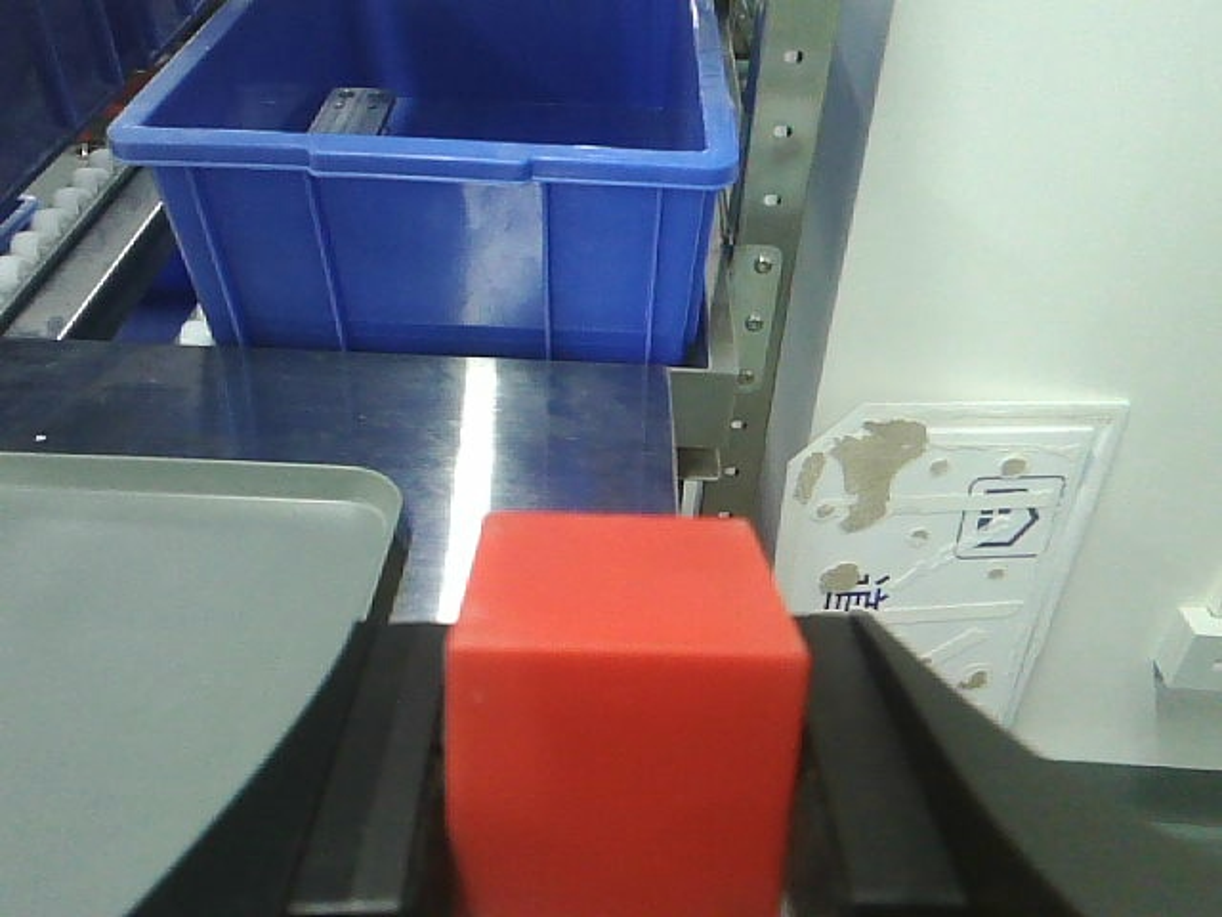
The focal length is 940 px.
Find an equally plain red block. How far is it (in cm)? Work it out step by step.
Location: (621, 725)
Edges: (445, 713), (802, 713)
Span in pixels = 802 - 445 = 357 px
Actual span ≈ 3.1 cm
Depth = focal length × actual span / span in pixels = 940 × 3.1 / 357 = 8.2 cm
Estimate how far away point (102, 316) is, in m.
0.65
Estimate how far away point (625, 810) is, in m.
0.09
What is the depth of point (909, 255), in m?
0.81
